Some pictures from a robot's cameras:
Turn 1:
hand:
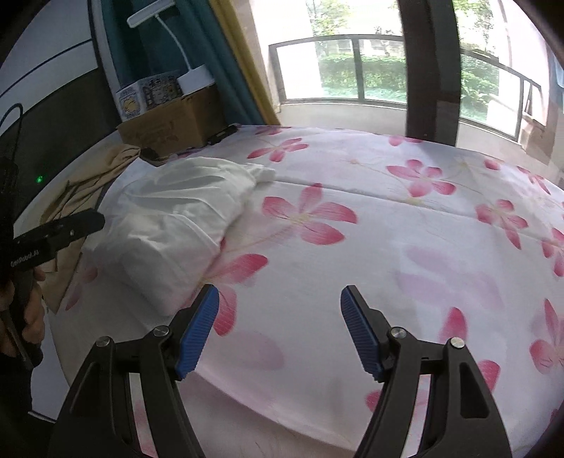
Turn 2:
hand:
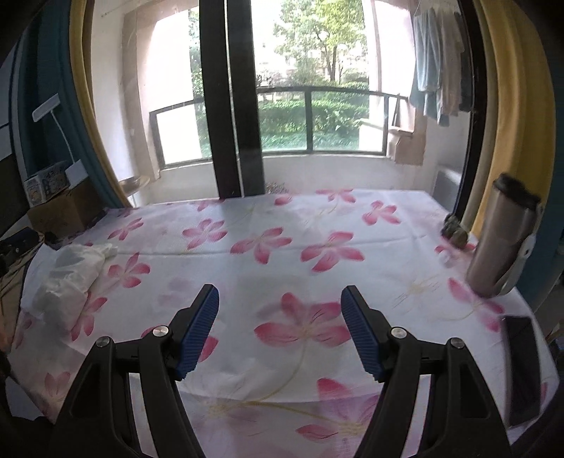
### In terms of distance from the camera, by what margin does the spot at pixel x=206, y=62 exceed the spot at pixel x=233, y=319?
Around 0.137 m.

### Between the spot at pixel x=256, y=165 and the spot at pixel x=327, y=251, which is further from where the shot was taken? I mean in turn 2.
The spot at pixel x=256, y=165.

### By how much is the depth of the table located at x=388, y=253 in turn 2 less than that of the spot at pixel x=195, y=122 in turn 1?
0.087 m.

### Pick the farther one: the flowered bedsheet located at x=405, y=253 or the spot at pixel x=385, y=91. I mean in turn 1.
The spot at pixel x=385, y=91.

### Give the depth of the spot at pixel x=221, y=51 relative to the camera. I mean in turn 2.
Around 0.375 m.

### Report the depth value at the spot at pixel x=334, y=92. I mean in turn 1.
Around 1.570 m.

